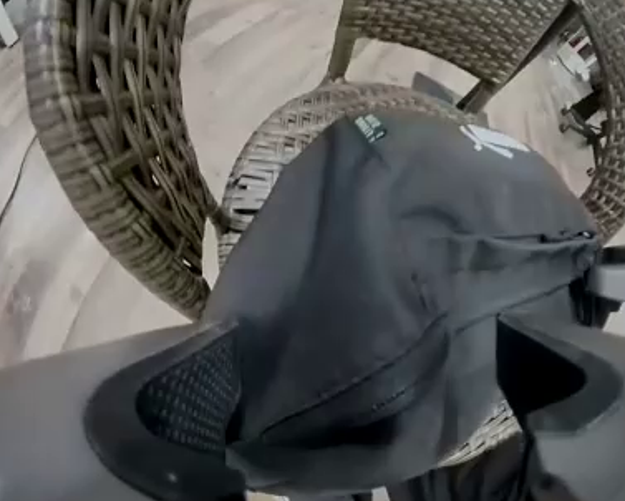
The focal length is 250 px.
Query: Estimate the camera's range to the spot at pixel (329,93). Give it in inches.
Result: roughly 9.6 inches
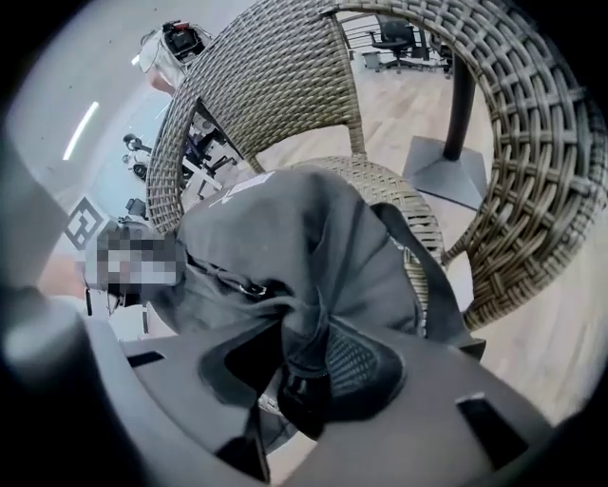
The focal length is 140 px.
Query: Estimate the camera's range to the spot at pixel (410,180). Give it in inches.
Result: roughly 20.7 inches
